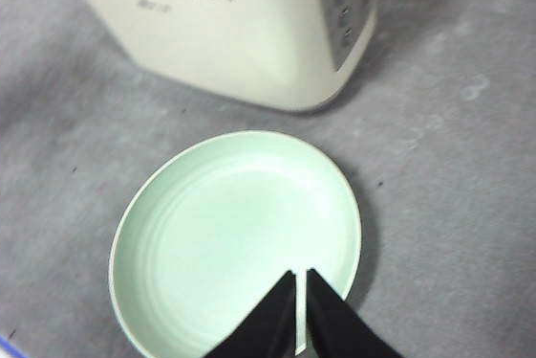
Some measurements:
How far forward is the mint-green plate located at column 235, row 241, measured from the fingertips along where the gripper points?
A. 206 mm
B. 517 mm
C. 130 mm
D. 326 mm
A.
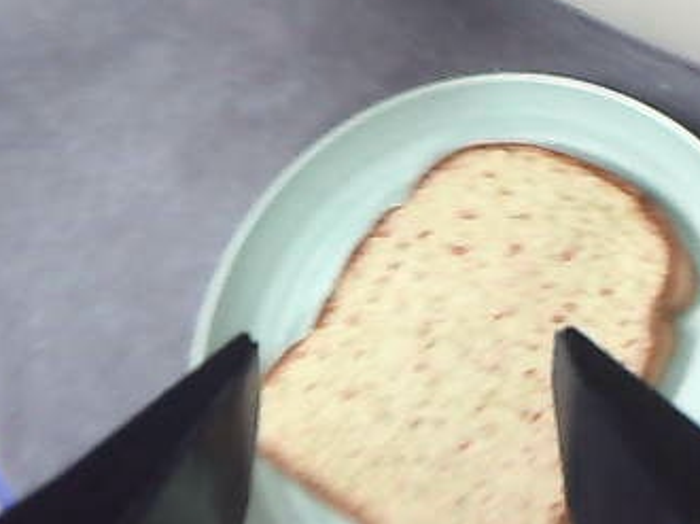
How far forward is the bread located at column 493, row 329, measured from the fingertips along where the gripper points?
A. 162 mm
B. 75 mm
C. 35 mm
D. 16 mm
A.
